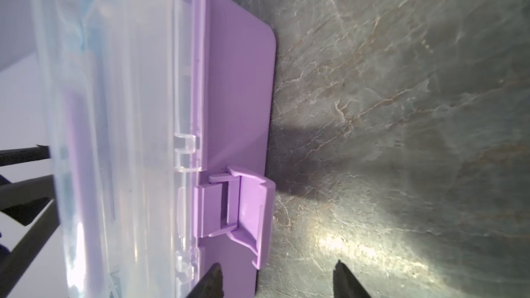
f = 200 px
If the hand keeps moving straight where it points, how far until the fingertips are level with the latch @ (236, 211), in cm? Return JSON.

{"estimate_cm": 4}

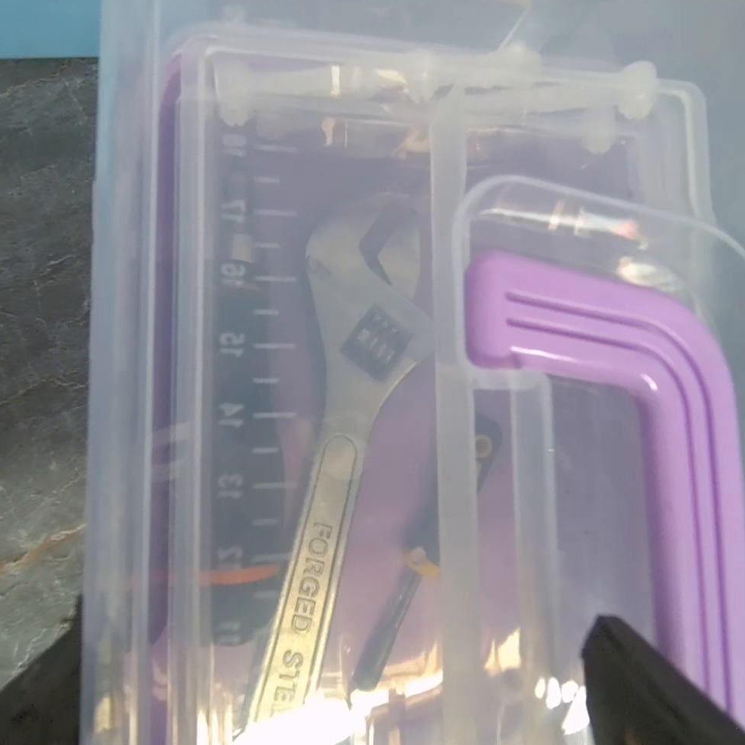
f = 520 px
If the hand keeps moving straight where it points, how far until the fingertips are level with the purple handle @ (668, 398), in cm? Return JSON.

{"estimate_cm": 1}

